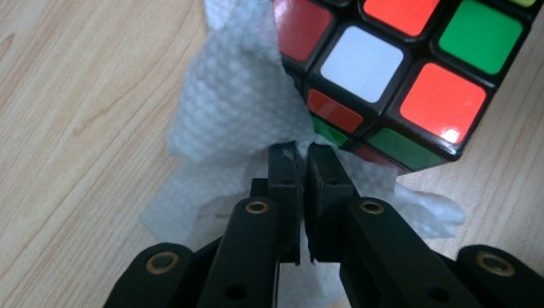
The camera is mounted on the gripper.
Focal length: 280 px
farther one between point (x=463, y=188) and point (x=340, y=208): Point (x=463, y=188).
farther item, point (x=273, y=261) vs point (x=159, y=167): Point (x=159, y=167).
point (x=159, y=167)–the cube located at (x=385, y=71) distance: 96 mm.
